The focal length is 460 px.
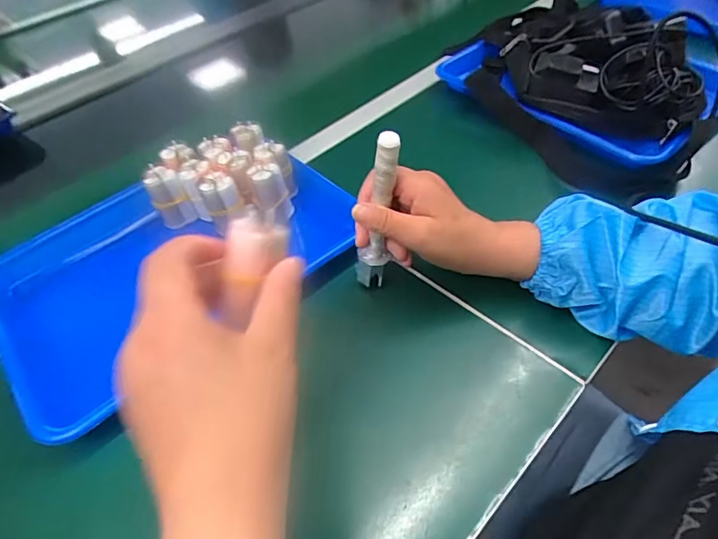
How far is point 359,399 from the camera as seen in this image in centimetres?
48.9

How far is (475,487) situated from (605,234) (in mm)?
296

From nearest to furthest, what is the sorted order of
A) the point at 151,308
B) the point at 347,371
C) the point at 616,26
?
the point at 151,308 → the point at 347,371 → the point at 616,26

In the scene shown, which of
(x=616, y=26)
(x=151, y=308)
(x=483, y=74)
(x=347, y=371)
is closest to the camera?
(x=151, y=308)

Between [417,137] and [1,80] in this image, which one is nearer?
[417,137]

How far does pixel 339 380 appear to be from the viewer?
19.08 inches

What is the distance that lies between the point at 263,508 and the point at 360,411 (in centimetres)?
30.5

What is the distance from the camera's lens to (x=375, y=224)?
36.8 cm

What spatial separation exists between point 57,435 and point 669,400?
1227 mm

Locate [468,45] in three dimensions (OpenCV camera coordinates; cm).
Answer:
(16.4, -33.3, 68.1)

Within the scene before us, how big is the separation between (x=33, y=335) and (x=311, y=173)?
317 mm

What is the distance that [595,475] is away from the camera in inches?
17.34

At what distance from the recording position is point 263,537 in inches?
7.58

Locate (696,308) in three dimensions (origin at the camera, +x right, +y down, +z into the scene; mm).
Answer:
(265, 31, 350)

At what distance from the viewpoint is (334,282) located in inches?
17.74

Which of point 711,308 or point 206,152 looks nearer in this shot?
point 711,308

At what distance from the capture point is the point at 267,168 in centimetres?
47.2

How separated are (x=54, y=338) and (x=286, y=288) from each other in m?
0.362

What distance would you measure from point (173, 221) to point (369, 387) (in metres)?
0.279

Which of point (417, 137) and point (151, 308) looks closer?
point (151, 308)

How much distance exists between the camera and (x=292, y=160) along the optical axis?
20.55 inches

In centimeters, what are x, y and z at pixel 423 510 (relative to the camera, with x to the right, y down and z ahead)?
(7.0, 25.5, 48.9)

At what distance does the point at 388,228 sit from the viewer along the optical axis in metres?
0.366
